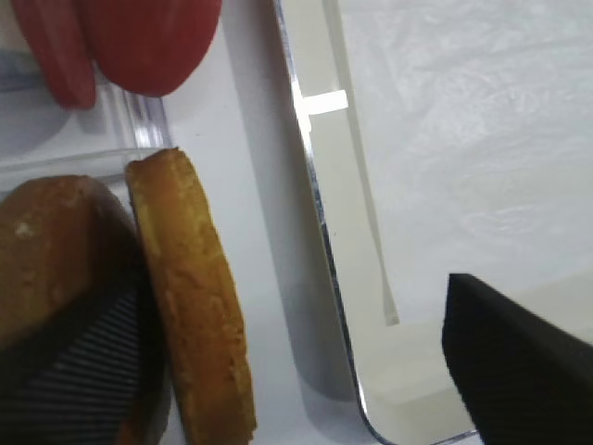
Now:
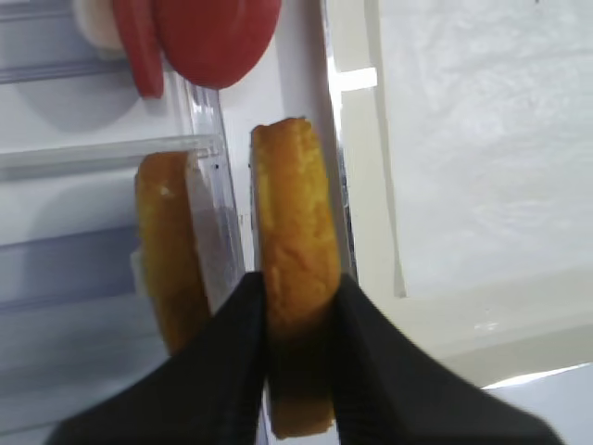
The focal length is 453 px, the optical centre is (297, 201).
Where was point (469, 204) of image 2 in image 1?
[457, 213]
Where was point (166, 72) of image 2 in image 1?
[103, 83]
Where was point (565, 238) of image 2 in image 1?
[563, 244]
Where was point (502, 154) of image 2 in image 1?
[487, 156]
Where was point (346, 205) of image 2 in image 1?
[322, 222]
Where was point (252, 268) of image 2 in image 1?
hidden
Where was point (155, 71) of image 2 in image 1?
[81, 72]
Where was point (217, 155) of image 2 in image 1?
hidden
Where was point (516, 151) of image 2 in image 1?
[501, 152]
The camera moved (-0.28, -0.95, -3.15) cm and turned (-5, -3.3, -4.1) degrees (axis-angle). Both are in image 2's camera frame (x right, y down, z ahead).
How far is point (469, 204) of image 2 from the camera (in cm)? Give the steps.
In image 1: (457, 213)
Lens distortion: small
Without the rotation = (457, 213) rotated by (5, 3.3, 4.1) degrees = (487, 186)
Shift in x = 487 - 469 = 18 px
Pixels from centre = 487 - 297 = 190 px
Depth = (focal length × move right - pixels from centre × move ahead) / shift = (453 × (-0.28) - 190 × (-3.15)) / 18 = (-126.84 - (-598.5)) / 18 = 471.66 / 18 = 26.2 cm
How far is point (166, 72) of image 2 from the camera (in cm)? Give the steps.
In image 1: (103, 83)
Lens distortion: small
Without the rotation = (103, 83) rotated by (5, 3.3, 4.1) degrees = (139, 30)
Shift in y = 30 - 72 = -42 px
Pixels from centre = 30 - 201 = -171 px
Depth = (focal length × move down - pixels from centre × move ahead) / shift = (453 × (-0.95) - (-171) × (-3.15)) / (-42) = (-430.35 - 538.65) / (-42) = -969 / (-42) = 23.1 cm
